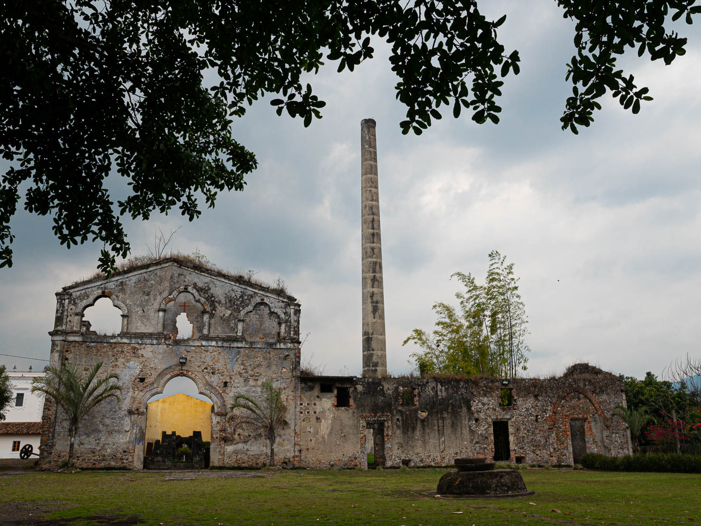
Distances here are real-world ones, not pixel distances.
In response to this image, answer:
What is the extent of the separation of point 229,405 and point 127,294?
581cm

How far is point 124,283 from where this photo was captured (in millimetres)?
21707

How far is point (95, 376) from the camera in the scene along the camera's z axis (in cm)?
2040

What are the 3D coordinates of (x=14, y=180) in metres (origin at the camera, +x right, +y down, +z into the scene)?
(-4.82, -1.19, 8.10)

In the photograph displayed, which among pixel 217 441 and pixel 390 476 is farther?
pixel 217 441

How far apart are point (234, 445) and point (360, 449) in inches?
189

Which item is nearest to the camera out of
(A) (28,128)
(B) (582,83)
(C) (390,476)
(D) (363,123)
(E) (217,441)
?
(B) (582,83)

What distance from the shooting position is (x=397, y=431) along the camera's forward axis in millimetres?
22150

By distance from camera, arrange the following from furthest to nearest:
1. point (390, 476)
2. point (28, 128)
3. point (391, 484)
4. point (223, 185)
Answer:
point (390, 476) > point (391, 484) > point (223, 185) > point (28, 128)

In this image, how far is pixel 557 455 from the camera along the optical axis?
22846 millimetres

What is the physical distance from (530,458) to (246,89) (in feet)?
66.3

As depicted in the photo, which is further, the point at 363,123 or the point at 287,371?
the point at 363,123

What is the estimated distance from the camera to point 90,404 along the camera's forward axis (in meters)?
19.5

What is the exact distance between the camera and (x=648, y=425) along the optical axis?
27267mm

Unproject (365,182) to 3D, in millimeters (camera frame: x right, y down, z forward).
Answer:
(803, -4232, 29305)

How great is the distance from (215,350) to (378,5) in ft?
58.3

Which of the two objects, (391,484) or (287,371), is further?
(287,371)

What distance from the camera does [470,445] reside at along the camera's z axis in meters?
22.5

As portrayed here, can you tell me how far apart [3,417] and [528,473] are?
2041cm

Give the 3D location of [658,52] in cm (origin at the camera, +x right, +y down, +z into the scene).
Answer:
(284, -194, 512)

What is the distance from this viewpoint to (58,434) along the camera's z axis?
772 inches

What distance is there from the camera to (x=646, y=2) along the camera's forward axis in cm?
518

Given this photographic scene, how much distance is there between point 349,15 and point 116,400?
18.6 m
